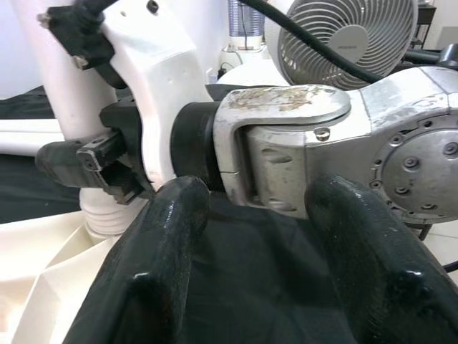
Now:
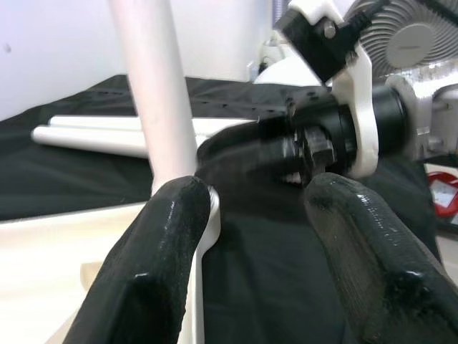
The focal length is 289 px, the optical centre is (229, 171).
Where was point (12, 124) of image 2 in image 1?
out of view
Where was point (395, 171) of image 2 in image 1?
hidden
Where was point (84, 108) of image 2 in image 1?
[18, 110]
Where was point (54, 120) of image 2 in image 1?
out of view
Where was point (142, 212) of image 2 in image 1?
on the gripper
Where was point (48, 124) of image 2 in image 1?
out of view
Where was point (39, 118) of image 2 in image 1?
out of view
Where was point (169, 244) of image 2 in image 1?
on the gripper
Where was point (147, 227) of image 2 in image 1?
on the gripper
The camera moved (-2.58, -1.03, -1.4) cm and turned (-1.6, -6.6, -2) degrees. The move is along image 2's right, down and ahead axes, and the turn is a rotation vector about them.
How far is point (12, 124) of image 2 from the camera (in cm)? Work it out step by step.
In image 1: out of view, so can't triangulate
Depth by eye: about 45.4 cm
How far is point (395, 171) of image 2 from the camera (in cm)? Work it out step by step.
In image 1: hidden, so can't triangulate
Depth by eye: about 31.2 cm
